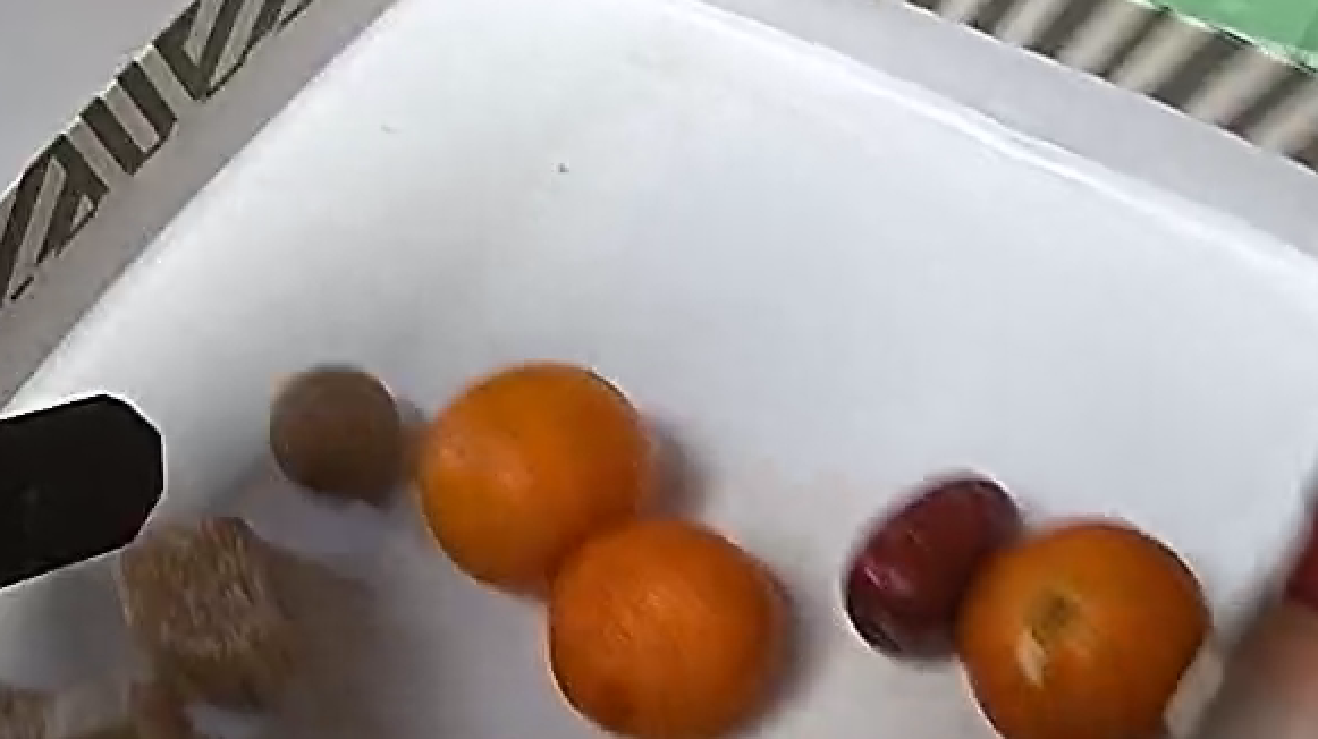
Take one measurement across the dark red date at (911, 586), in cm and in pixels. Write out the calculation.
True size ≈ 2.7 cm
Opposite edges: (875, 649), (976, 477)
Size in the image = √((976 - 875)² + (649 - 477)²) = 199 px
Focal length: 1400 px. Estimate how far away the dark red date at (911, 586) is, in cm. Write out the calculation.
Distance = focal length × true size / size in the image = 1400 × 2.7 / 199 = 19.0 cm
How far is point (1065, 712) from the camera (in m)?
0.161
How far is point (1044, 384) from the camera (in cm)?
20.9
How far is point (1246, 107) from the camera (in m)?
0.194
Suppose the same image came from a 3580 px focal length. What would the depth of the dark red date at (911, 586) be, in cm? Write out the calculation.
Distance = focal length × true size / size in the image = 3580 × 2.7 / 199 = 48.6 cm
